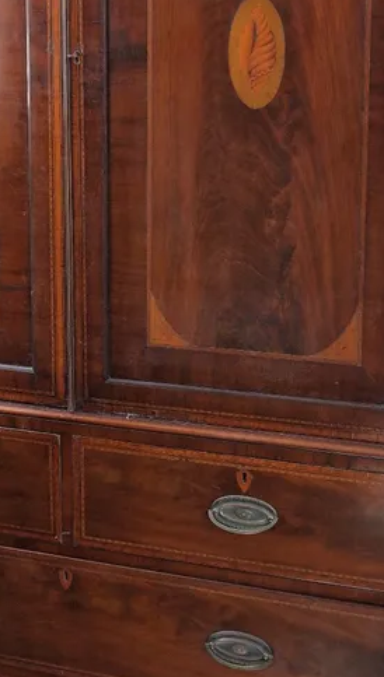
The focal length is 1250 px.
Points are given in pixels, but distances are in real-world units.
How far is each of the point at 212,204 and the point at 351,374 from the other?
32 centimetres

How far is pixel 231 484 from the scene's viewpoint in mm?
1941

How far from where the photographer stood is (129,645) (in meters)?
2.06

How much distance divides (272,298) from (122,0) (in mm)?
499

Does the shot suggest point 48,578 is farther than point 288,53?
Yes

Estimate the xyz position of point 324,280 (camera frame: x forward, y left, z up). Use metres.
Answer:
(1.84, -0.19, 0.09)

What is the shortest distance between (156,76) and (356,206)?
0.35m

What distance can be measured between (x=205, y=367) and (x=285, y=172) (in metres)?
0.33

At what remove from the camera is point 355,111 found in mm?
1767

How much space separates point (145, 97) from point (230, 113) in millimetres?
136

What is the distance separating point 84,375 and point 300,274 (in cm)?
39

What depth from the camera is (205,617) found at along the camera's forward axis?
79.0 inches

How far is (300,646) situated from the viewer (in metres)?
1.96

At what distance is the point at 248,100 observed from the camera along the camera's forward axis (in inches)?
71.2

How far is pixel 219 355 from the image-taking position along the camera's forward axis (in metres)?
1.92

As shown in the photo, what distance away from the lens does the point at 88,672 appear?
6.88 feet

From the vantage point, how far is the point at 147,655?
6.74ft

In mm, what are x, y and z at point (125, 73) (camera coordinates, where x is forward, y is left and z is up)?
(1859, 100, 401)

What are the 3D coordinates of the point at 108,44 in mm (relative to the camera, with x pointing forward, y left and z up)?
(1854, 125, 445)
